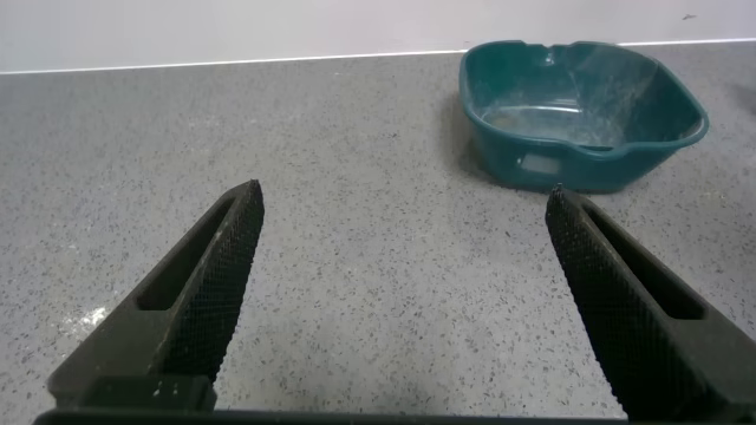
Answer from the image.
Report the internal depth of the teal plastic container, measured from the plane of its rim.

About 7.1 cm

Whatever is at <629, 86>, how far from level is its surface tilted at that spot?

About 69°

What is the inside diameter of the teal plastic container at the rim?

About 20.0 cm

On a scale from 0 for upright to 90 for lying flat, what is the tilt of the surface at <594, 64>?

About 30°

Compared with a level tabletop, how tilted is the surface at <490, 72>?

About 75°

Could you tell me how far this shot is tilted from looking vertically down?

About 44°

